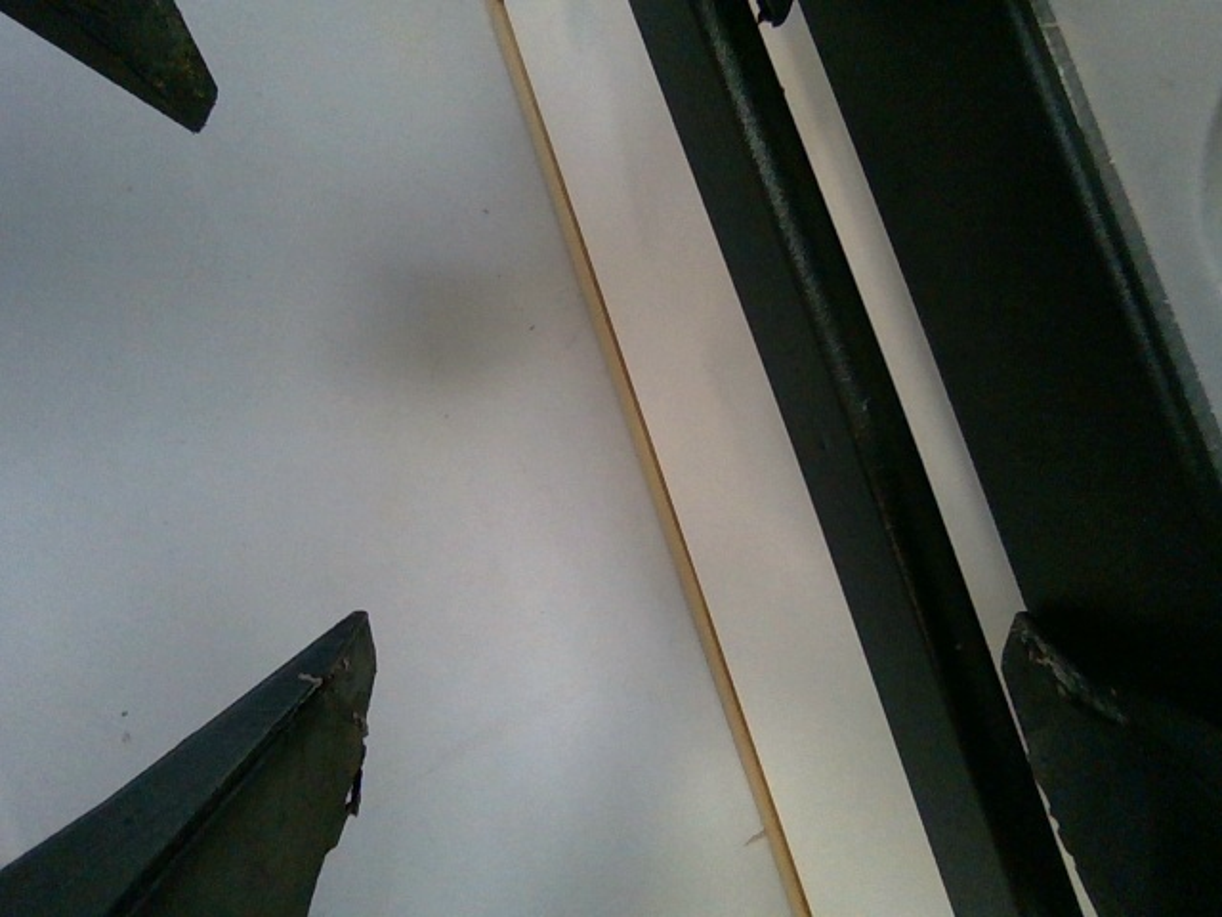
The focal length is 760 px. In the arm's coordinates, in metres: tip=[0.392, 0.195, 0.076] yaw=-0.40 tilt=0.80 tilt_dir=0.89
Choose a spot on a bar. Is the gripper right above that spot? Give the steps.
Bar: pixel (823, 478)
Going straight down, the gripper lands at: (504, 643)
Offset right in the picture ≈ 0.010 m
Offset up in the picture ≈ 0.018 m
Picture right, in the arm's axes = (cos(yaw), sin(yaw)) = (cos(-0.40), sin(-0.40)) = (0.921, -0.389)
Picture up, in the arm's axes = (-sin(yaw), cos(yaw)) = (0.389, 0.921)
Move = offset right × picture right + offset up × picture up = 0.010 × (0.921, -0.389) + 0.018 × (0.389, 0.921) = (0.016, 0.013) m
Target = tip + move = (0.392, 0.195) + (0.016, 0.013) = (0.408, 0.208) m
Distance to move = √(0.016² + 0.013²) = 0.021 m
Lined up (within 0.02 m)? 0.021 ≥ 0.02, so no
